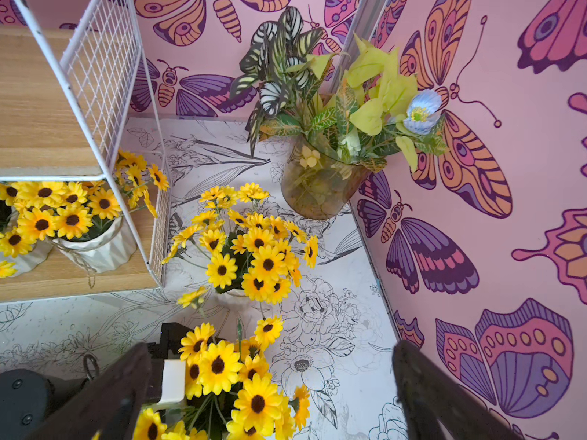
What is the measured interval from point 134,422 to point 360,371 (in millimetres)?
379

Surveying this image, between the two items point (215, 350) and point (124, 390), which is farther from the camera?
point (215, 350)

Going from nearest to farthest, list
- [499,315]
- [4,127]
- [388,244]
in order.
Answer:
[4,127] → [499,315] → [388,244]

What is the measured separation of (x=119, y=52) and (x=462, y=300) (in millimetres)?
491

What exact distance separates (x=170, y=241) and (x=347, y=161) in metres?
0.317

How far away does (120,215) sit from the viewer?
0.319 m

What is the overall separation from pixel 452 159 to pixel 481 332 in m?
0.215

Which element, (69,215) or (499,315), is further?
(499,315)

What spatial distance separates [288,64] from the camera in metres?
0.371

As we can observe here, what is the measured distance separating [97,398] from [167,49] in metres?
0.590

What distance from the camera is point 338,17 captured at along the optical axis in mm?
509

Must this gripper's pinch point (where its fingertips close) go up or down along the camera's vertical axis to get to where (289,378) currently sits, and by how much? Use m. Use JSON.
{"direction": "down", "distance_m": 0.165}

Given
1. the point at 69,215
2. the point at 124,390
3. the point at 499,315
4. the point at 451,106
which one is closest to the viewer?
the point at 124,390

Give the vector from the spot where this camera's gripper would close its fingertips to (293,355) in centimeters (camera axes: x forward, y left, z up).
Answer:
(28.3, -0.7, -14.2)

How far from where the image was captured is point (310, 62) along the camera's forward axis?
312 millimetres

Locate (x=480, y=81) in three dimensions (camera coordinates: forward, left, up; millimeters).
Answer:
(325, -229, 159)

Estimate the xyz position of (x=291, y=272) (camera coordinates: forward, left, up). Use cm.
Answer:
(29.3, 0.4, -5.7)

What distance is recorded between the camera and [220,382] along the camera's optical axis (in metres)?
0.217

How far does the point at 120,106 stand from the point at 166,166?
29.2 centimetres

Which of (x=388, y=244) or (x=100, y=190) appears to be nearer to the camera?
(x=100, y=190)

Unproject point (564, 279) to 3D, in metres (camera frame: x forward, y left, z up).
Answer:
(0.265, -0.260, -0.054)

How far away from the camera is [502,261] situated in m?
0.315

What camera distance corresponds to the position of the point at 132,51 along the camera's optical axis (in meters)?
0.248

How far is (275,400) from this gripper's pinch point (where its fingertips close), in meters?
0.182

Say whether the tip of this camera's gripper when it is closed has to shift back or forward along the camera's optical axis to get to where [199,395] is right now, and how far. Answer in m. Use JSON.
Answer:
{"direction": "forward", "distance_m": 0.123}

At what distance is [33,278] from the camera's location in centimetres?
32.4

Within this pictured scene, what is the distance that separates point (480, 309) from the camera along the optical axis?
0.342 m
